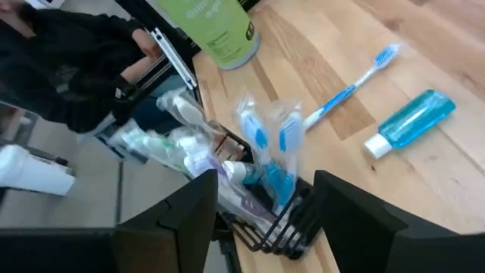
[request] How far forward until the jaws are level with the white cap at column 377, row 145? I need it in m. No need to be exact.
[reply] 0.15m
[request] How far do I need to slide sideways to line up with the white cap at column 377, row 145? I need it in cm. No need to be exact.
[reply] right 13cm
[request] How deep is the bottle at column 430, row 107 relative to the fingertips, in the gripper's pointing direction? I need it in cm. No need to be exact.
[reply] 15cm
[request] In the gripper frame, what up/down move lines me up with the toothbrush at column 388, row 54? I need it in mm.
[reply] up 46mm
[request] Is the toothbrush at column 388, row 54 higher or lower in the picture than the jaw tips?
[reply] higher
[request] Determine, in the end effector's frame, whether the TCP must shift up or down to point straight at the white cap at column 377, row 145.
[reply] down
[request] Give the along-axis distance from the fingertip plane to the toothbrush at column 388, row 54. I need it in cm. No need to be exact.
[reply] 23cm
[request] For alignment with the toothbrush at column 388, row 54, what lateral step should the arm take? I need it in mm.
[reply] right 171mm
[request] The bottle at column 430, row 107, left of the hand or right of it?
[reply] right
